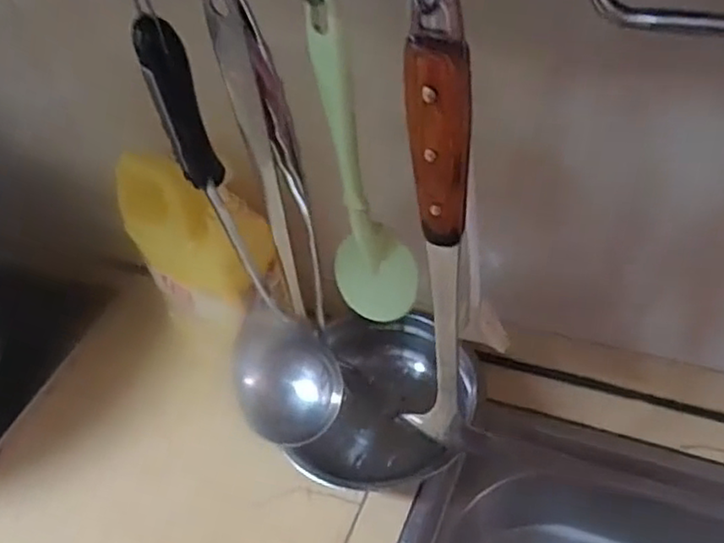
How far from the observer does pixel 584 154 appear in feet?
1.504

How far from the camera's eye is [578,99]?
44.1 centimetres

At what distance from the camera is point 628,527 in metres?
0.606

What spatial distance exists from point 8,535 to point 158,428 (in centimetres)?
15.3

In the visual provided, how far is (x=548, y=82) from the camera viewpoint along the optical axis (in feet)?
1.439

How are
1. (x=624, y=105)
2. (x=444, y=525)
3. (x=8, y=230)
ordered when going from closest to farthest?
(x=624, y=105), (x=444, y=525), (x=8, y=230)

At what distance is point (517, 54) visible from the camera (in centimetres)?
43.2

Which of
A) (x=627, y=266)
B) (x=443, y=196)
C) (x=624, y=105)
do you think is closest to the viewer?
(x=443, y=196)

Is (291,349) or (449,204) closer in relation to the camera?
(449,204)

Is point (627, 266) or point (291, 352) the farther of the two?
point (627, 266)

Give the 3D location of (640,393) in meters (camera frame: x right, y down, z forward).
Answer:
(0.237, 0.103, 0.570)

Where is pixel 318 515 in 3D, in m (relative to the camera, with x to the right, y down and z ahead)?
(-0.036, 0.204, 0.558)

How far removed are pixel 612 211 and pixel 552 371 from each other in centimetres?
16.2

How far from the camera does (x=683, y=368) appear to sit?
0.552 meters

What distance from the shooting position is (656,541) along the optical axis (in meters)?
0.600

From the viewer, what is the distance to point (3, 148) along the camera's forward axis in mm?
725

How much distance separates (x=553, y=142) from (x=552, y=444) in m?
0.283

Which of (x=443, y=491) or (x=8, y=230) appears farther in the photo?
(x=8, y=230)

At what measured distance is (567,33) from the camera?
42.0cm

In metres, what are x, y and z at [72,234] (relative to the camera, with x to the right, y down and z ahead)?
(-0.320, -0.041, 0.753)

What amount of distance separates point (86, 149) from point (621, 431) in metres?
0.612

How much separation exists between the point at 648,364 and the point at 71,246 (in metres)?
0.601

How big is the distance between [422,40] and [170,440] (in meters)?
0.495
